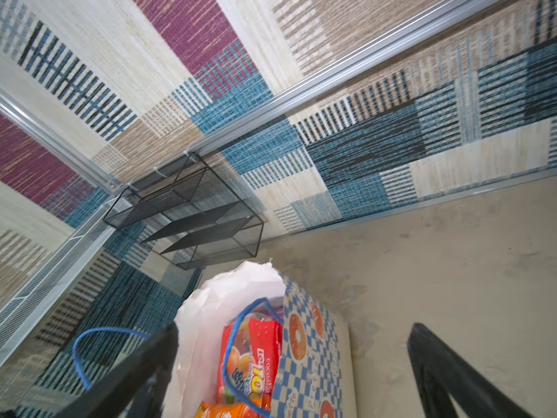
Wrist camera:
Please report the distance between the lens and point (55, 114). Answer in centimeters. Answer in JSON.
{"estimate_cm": 66}

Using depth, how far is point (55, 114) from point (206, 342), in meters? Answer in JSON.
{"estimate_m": 0.70}

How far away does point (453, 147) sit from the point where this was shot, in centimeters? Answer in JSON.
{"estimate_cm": 50}

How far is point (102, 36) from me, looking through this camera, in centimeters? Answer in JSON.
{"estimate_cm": 49}

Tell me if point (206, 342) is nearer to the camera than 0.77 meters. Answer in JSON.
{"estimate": true}

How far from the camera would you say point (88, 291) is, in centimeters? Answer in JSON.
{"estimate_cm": 72}

